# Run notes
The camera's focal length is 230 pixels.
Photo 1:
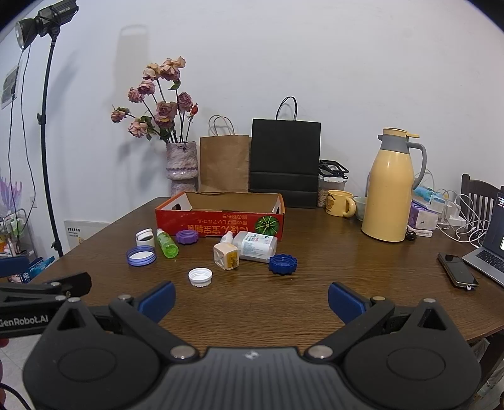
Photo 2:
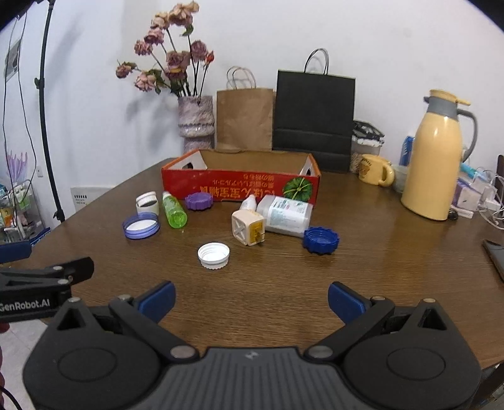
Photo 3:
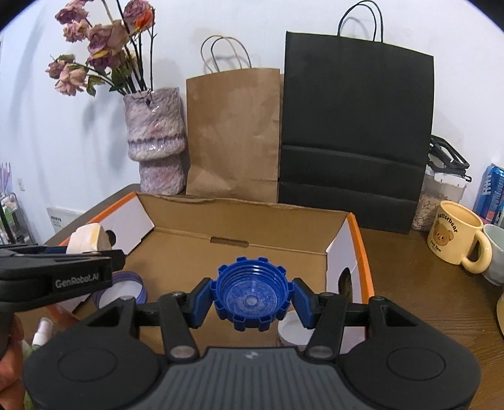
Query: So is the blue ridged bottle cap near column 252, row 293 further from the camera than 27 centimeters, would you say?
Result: No.
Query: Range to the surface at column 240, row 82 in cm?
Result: About 37.3 centimeters.
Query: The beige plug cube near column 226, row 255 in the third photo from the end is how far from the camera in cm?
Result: About 42.6 centimeters.
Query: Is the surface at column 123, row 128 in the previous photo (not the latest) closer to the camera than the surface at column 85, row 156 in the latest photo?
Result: No.
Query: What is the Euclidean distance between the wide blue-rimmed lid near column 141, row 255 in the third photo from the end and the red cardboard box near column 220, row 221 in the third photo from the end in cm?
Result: About 20.6 centimeters.
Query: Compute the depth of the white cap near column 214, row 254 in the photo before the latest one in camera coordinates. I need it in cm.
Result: About 29.8 centimeters.
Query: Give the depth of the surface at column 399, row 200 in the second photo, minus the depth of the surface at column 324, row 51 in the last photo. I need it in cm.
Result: 26.7 centimeters.
